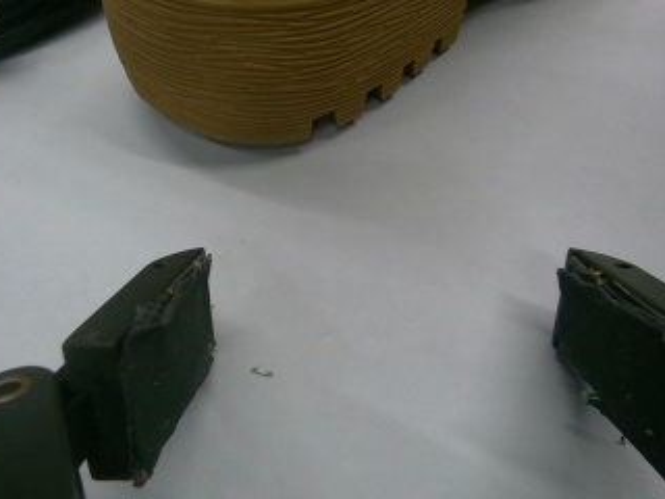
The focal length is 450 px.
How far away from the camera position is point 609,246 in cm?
11.4

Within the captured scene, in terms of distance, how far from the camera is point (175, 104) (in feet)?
0.405

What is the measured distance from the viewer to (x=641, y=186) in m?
0.125

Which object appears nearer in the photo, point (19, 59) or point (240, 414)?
point (240, 414)

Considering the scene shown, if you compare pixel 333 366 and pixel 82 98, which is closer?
pixel 333 366

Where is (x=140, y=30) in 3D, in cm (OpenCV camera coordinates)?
(-4.7, -5.4, 11.1)

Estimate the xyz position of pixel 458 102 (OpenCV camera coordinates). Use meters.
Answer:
(0.041, -0.048, 0.146)

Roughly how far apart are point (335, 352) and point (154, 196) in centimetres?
6.8

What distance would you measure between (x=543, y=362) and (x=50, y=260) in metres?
0.122

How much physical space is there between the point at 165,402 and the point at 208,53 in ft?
0.263

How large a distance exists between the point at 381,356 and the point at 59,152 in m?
0.114

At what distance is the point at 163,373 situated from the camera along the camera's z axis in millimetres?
69

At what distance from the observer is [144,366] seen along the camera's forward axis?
0.208 ft

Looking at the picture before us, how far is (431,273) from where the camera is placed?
0.111m

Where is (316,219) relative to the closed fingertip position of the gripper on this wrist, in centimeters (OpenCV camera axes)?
(-1.6, -1.4, 0.9)

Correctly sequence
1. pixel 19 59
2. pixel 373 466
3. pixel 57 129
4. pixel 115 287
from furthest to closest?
pixel 19 59 → pixel 57 129 → pixel 115 287 → pixel 373 466

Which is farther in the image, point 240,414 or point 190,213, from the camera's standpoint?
point 190,213

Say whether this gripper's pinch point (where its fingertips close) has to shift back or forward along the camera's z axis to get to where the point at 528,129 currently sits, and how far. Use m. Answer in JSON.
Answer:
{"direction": "forward", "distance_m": 0.026}

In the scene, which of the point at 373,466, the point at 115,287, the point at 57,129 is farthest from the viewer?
the point at 57,129

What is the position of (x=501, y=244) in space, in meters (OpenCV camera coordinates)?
(0.044, -0.001, 0.115)

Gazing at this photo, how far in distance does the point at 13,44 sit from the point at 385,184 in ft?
0.482

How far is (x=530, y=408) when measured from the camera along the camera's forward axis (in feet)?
0.305

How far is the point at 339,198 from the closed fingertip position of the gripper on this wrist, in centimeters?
2.6

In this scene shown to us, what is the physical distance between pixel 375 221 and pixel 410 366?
4.0 cm

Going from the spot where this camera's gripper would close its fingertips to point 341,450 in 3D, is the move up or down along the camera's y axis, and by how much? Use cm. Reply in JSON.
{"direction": "down", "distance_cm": 3.4}

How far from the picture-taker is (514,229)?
0.118 metres

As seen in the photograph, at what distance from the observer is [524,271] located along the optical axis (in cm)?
11.1
